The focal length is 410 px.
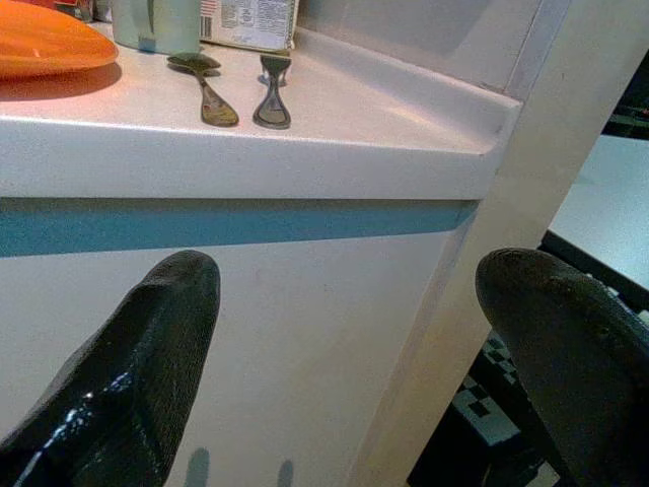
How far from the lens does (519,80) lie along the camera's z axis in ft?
0.919

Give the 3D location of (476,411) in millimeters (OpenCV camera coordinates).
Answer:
(312, 357, 832)

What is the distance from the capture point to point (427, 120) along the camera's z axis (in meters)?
0.335

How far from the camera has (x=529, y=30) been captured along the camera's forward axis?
0.887ft

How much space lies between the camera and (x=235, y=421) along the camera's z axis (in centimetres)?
35.8

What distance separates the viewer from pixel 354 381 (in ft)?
1.309

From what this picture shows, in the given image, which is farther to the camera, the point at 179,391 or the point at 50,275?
the point at 50,275

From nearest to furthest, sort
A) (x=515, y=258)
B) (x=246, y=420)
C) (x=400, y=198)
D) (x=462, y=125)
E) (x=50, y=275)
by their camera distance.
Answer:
(x=515, y=258)
(x=50, y=275)
(x=400, y=198)
(x=462, y=125)
(x=246, y=420)

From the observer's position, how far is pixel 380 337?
0.376m

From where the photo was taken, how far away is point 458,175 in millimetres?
288

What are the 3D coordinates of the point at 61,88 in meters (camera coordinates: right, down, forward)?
(-0.140, -0.079, 0.215)

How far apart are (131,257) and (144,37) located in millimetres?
248

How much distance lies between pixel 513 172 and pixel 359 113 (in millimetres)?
128

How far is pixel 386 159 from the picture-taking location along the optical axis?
0.839 feet

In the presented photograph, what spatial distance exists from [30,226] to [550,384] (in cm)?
22.9

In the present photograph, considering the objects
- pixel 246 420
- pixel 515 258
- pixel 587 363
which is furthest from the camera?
pixel 246 420

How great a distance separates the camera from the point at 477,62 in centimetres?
31.1

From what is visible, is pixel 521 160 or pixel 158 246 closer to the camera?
pixel 158 246

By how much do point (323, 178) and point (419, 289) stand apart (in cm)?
16.7

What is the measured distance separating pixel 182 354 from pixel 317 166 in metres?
0.178

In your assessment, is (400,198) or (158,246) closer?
(158,246)

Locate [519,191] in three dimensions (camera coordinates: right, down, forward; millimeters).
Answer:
(159, -38, 330)

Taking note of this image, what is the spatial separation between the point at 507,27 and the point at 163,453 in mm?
324
